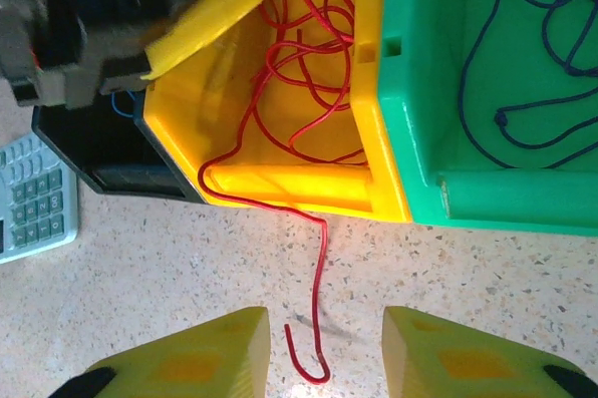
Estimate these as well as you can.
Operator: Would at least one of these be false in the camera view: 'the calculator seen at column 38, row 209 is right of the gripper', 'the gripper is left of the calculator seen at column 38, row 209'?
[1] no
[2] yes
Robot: 2
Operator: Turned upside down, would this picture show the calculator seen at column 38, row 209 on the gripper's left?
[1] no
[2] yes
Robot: 1
